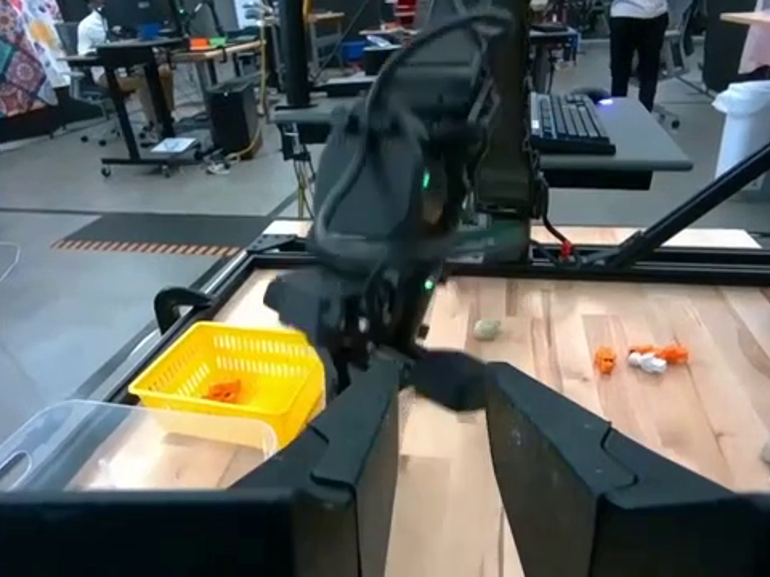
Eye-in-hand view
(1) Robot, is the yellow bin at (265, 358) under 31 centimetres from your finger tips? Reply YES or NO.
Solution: NO.
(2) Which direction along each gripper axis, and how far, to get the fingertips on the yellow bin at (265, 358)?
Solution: Left: 14.4 centimetres, then down: 18.6 centimetres, then forward: 37.6 centimetres.
